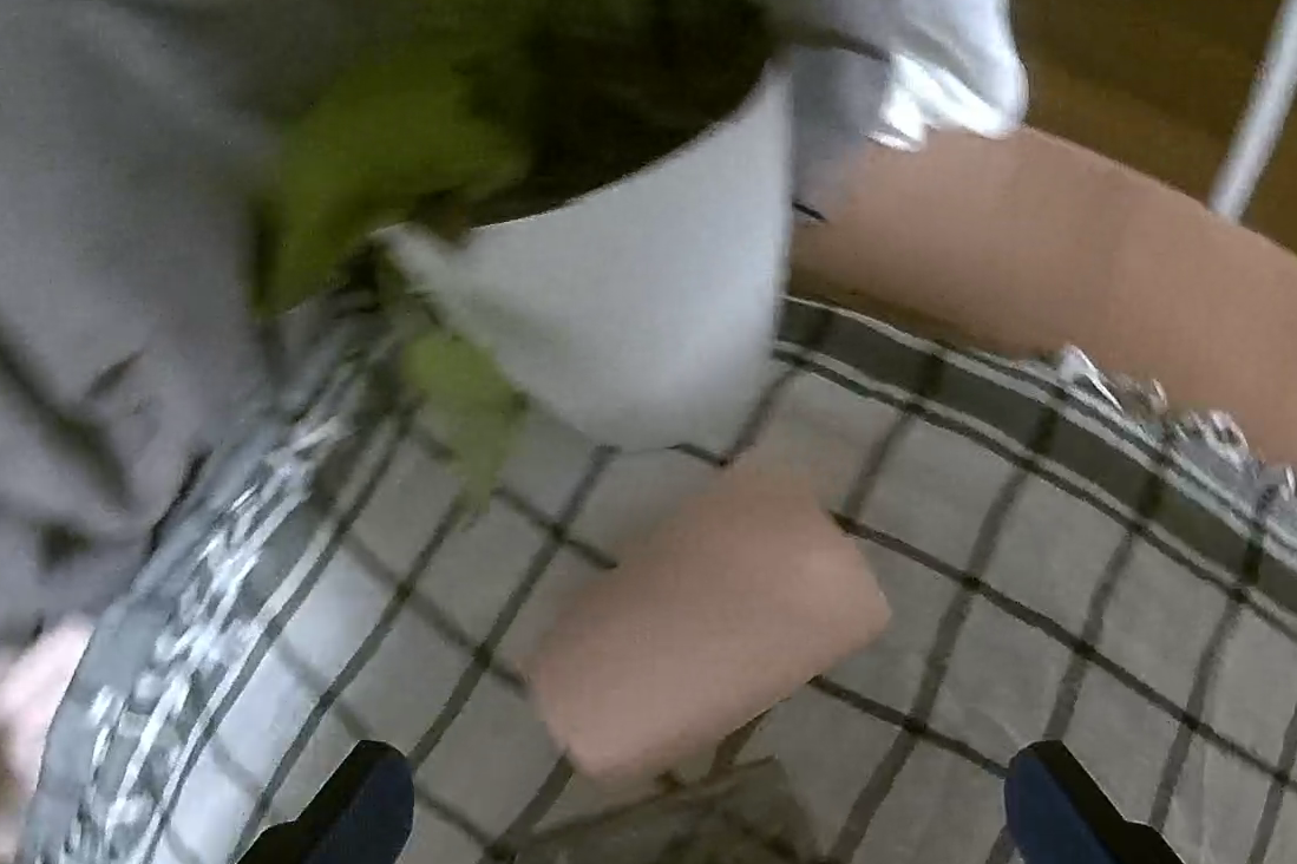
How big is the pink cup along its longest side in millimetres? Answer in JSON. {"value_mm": 106}
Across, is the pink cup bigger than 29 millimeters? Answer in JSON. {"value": true}
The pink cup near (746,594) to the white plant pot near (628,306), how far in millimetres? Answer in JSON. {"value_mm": 91}
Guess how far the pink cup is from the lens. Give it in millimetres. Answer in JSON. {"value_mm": 211}
